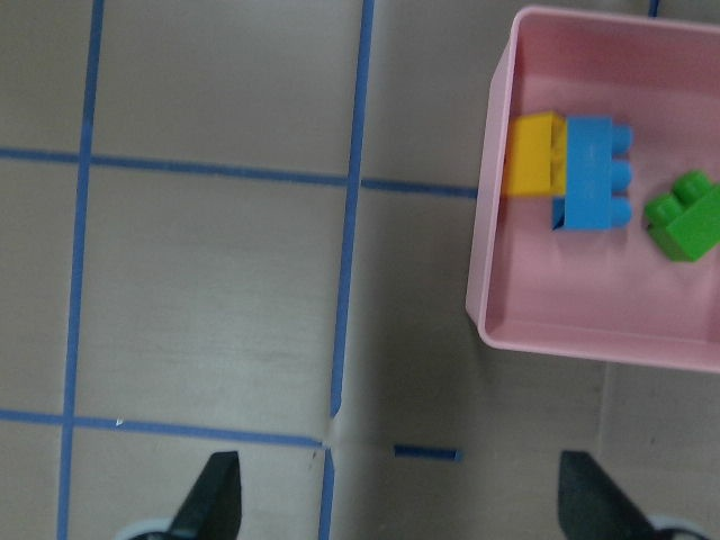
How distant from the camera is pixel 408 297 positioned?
0.465m

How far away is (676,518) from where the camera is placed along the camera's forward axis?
0.469m

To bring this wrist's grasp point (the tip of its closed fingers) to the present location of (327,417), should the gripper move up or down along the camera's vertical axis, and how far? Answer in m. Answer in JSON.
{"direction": "down", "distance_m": 0.074}

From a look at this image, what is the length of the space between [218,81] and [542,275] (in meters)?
0.333

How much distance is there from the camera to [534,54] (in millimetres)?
423

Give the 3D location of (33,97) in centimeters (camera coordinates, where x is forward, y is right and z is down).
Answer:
(46.3, -29.4, -15.6)

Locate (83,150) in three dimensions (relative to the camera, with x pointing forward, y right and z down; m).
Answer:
(0.464, -0.249, -0.109)

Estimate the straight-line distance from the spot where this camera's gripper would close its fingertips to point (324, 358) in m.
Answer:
0.312

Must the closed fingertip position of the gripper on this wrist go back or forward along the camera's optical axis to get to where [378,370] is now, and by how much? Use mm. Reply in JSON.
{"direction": "forward", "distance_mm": 308}

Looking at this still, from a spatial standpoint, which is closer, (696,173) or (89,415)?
(696,173)

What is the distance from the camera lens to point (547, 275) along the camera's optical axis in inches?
18.13

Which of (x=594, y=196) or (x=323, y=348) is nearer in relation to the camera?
(x=594, y=196)

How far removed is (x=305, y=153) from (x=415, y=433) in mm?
269

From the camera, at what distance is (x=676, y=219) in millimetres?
423

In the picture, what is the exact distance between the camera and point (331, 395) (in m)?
0.469

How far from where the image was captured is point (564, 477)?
0.464ft

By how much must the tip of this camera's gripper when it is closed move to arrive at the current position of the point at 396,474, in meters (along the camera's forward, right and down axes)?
(0.311, 0.018, 0.125)

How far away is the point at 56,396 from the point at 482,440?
0.387 metres

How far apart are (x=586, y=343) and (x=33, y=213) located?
0.482 metres

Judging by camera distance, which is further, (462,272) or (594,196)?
(462,272)

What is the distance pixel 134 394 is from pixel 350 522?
228 millimetres

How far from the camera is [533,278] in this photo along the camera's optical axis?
46.1 cm

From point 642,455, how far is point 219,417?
382 mm

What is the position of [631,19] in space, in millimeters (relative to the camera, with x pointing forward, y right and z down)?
(363, 188, -176)

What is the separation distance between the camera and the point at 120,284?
469 millimetres
